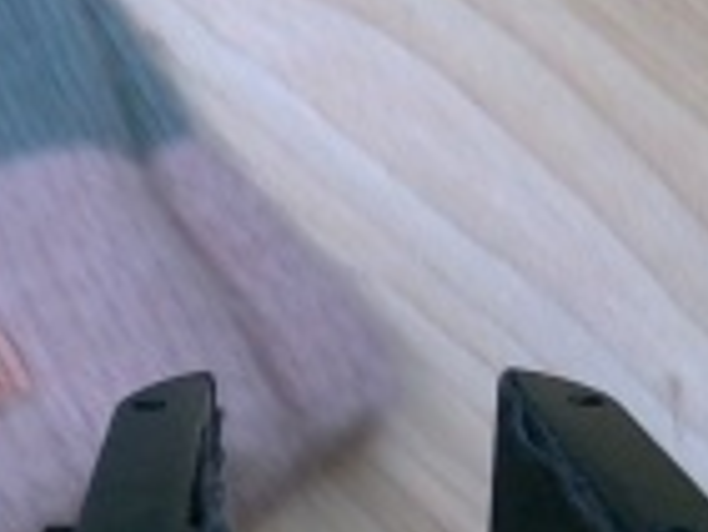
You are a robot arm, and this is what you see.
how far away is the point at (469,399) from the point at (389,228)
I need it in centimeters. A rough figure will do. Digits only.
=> 3
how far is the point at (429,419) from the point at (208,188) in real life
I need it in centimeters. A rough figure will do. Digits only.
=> 5
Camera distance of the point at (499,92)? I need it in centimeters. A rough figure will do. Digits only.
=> 19
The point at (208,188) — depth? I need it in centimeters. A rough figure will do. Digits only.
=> 16
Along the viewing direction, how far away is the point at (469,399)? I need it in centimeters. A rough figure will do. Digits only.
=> 17
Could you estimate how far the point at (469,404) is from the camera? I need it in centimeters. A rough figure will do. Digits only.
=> 17
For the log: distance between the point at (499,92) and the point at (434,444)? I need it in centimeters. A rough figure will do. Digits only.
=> 6
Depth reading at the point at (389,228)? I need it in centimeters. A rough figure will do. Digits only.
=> 18
